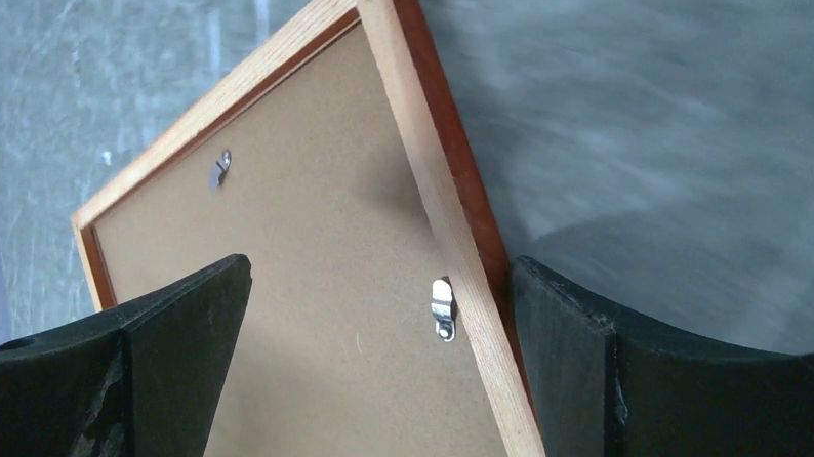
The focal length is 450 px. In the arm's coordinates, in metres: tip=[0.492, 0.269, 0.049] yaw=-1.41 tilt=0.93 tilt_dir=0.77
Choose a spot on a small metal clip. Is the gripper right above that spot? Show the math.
Small metal clip: pixel (443, 293)
Going straight down, the gripper lands at: (422, 250)
Gap right in the picture ≈ 0.009 m
Gap up in the picture ≈ -0.015 m
Picture right, in the arm's axes = (cos(yaw), sin(yaw)) = (cos(-1.41), sin(-1.41)) = (0.160, -0.987)
Picture up, in the arm's axes = (-sin(yaw), cos(yaw)) = (0.987, 0.160)
Move = gap right × picture right + gap up × picture up = 0.009 × (0.160, -0.987) + (-0.015) × (0.987, 0.160) = (-0.013, -0.011) m
Goal = tip + move = (0.492, 0.269) + (-0.013, -0.011) = (0.479, 0.258) m
Distance to move = √((-0.013)² + (-0.011)²) = 0.017 m
Lined up (within 0.02 m)? 0.017 < 0.02, so yes
